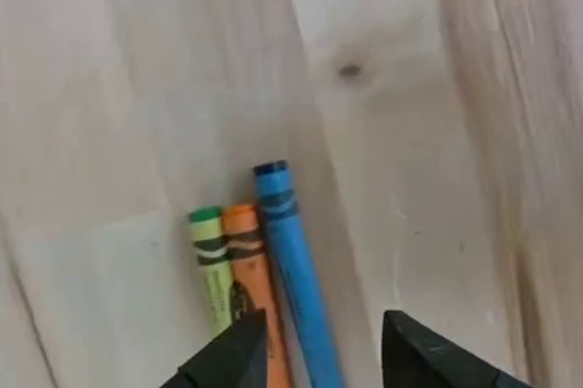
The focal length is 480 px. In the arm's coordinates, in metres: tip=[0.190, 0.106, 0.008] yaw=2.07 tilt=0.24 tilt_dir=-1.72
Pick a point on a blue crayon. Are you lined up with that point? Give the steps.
Blue crayon: at (306, 346)
Spot straight below the gripper: (338, 315)
Error right in the picture ≈ -0.007 m
Error up in the picture ≈ -0.006 m
Picture right, in the arm's axes = (cos(yaw), sin(yaw)) = (cos(2.07), sin(2.07)) = (-0.479, 0.878)
Picture up, in the arm's axes = (-sin(yaw), cos(yaw)) = (-0.878, -0.479)
Move = error right · picture right + error up · picture up = -0.007 · (-0.479, 0.878) + (-0.006) · (-0.878, -0.479) = (0.009, -0.003) m
New position = tip + move = (0.190, 0.106) + (0.009, -0.003) = (0.199, 0.103) m
Distance to move = √(0.009² + (-0.003)²) = 0.009 m
Lined up (within 0.02 m)? 0.009 < 0.02, so yes
